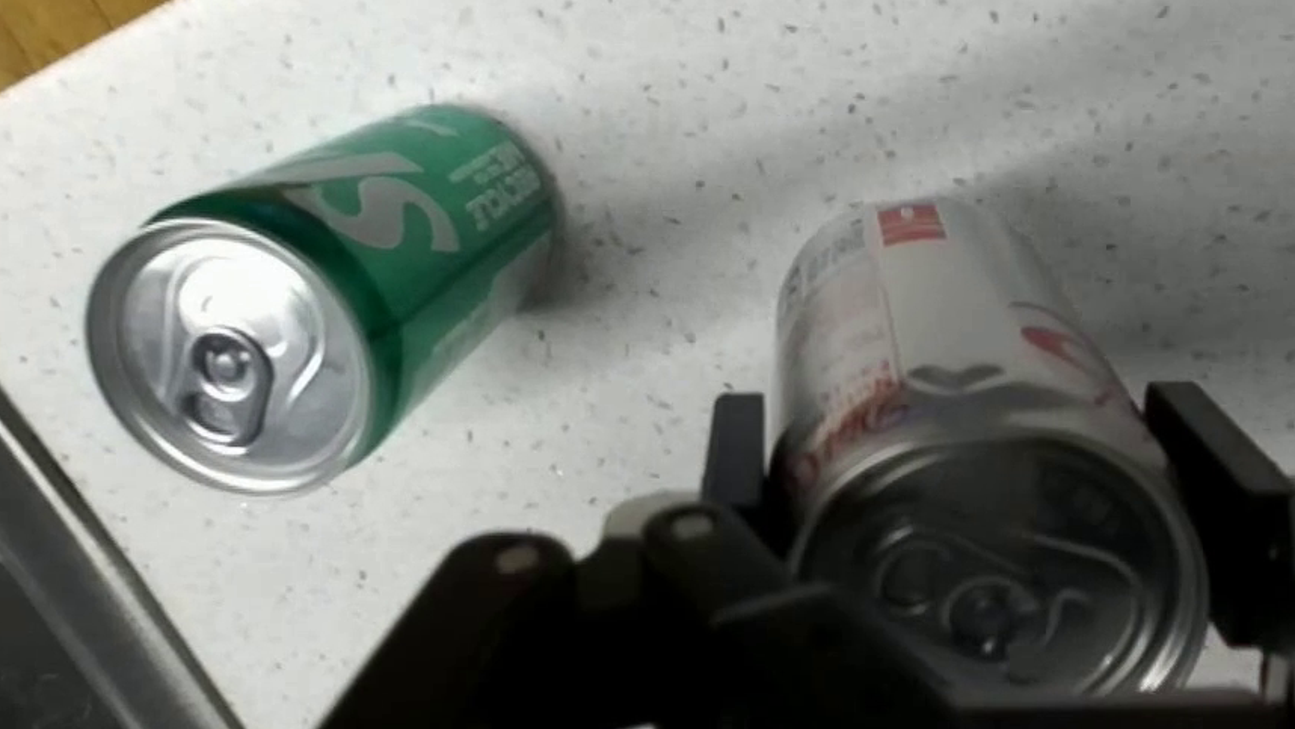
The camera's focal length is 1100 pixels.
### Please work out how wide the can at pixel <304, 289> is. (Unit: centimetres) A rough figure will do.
Approx. 5 centimetres

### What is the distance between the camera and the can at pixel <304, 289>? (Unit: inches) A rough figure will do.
Approx. 7 inches

